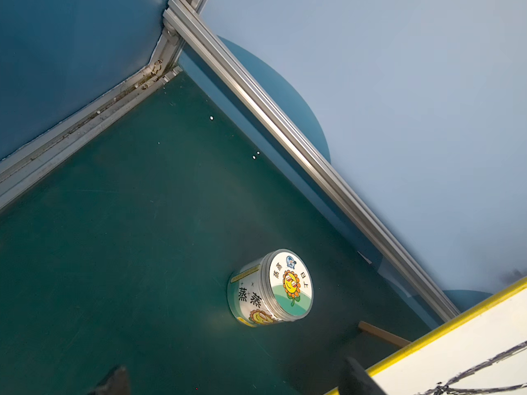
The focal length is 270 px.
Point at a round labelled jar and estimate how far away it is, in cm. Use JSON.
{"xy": [271, 288], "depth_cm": 31.9}
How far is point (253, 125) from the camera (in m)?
0.53
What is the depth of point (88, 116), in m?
0.39
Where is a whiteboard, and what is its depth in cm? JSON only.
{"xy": [522, 368], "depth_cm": 27.9}
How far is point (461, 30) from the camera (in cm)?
35.9
